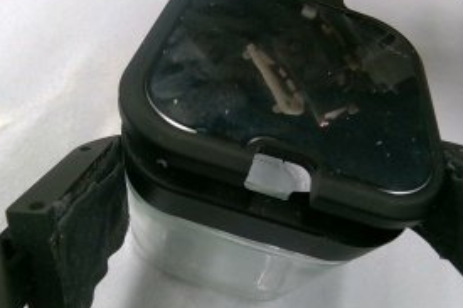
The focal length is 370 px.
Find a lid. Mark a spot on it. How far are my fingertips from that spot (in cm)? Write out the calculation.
Where the fingertips would meet: at (265, 158), depth ≈ 11.2 cm
Lid: at (270, 74), depth ≈ 8.4 cm
Ahead = object depth − fingertip depth = 8.4 − 11.2 = -2.8 cm
Right of the fingertips ≈ -0.1 cm
Down from the fingertips ≈ -2.0 cm
Distance = √(ahead² + right² + down²) = √((-2.8)² + (-0.1)² + (-2.0)²) = 3.4 cm
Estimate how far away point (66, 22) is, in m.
0.205
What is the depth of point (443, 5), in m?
0.296
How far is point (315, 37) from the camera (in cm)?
9.4
